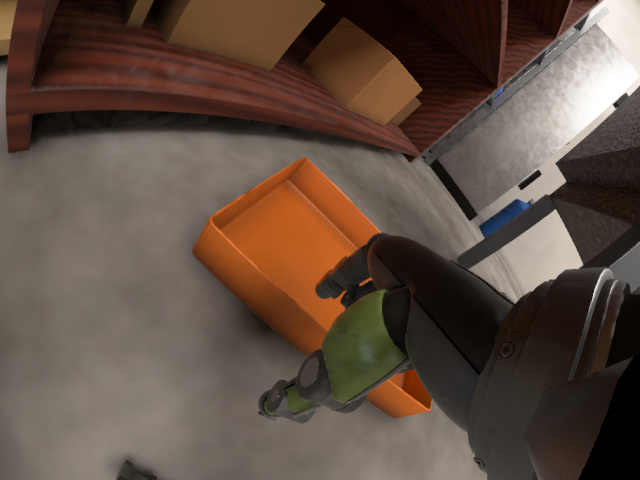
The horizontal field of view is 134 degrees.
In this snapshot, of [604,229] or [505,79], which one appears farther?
[505,79]

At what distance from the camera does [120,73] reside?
223mm

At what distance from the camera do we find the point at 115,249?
21.3cm

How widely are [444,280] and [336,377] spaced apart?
0.164 feet

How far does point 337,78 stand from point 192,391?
2.733 feet

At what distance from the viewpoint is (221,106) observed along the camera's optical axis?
13.57 inches

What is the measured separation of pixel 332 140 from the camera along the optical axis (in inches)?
29.55

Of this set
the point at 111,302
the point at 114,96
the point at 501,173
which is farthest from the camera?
the point at 501,173

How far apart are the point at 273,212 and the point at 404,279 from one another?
32.6 cm

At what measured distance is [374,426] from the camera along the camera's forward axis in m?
0.292

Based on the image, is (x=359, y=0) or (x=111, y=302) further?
(x=359, y=0)

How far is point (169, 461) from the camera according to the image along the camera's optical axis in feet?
0.469

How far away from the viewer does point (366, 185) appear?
717mm

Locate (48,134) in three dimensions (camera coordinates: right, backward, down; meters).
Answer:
(-0.330, -0.196, -0.128)

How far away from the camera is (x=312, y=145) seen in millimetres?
637

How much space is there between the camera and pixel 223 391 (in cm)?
21.3

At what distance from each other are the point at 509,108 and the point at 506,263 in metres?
1.505

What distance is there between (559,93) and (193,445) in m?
2.288

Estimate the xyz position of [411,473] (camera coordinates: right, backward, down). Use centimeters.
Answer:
(13.0, -27.3, 33.1)

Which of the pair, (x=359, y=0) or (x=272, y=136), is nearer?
(x=272, y=136)

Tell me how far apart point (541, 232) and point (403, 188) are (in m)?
2.058

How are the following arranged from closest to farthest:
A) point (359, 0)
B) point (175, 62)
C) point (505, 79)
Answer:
point (175, 62), point (505, 79), point (359, 0)

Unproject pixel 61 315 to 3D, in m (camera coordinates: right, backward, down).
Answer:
(-0.212, -0.147, 0.062)
